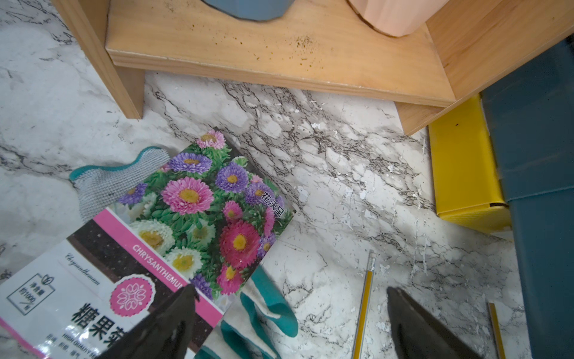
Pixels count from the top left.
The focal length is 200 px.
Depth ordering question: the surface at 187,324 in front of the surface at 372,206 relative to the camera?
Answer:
Yes.
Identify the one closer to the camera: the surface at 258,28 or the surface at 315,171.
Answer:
Going with the surface at 258,28.
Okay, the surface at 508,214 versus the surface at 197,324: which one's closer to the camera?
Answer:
The surface at 197,324 is in front.
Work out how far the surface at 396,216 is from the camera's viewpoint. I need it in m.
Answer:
0.258 meters, roughly.
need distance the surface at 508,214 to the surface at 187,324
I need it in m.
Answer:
~0.321 meters
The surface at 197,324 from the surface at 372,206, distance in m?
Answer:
Somewhere around 0.209 meters.
